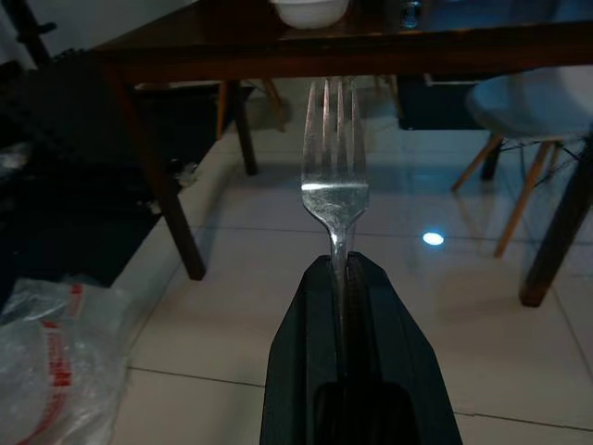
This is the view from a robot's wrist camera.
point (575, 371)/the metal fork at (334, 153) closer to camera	The metal fork at (334, 153).
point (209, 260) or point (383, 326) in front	Point (383, 326).
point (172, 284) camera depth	1.137 m.
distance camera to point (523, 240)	1.125 m.
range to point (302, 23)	0.665 m.
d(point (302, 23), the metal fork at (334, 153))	0.626 m.
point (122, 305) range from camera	1.041 m.
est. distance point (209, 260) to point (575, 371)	0.994 m.
